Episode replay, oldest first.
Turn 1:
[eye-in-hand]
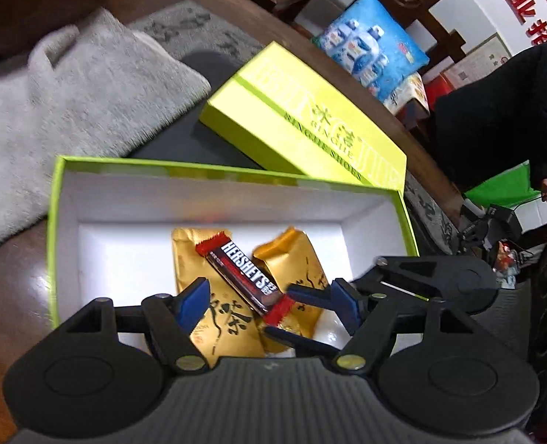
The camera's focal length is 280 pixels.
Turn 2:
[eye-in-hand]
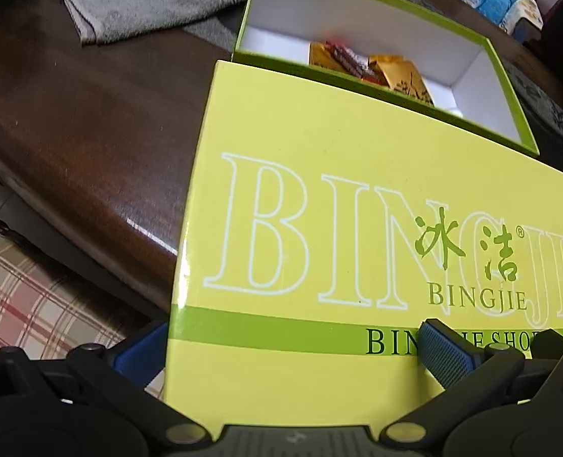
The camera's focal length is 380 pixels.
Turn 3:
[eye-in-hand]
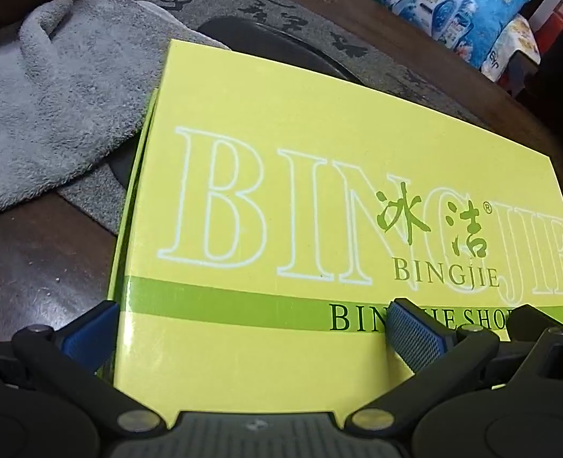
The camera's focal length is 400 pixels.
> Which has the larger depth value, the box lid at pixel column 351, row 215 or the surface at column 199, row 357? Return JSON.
{"answer": "box lid at pixel column 351, row 215"}
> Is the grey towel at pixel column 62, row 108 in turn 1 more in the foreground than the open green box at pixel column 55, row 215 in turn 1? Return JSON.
{"answer": false}
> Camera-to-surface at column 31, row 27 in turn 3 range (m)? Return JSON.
{"answer_m": 0.282}
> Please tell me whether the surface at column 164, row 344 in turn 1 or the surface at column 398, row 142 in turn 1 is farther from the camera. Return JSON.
{"answer": "surface at column 398, row 142 in turn 1"}
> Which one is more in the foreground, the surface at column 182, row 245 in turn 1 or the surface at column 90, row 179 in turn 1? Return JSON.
{"answer": "surface at column 90, row 179 in turn 1"}
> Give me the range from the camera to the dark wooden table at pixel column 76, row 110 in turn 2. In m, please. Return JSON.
{"answer_m": 0.293}
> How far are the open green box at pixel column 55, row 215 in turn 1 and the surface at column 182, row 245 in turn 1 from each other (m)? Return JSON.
{"answer_m": 0.124}
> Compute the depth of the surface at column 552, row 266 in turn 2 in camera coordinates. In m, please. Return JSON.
{"answer_m": 0.185}
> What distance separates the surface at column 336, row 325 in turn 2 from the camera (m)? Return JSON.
{"answer_m": 0.136}
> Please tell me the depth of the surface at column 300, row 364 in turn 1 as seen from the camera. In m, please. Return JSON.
{"answer_m": 0.061}
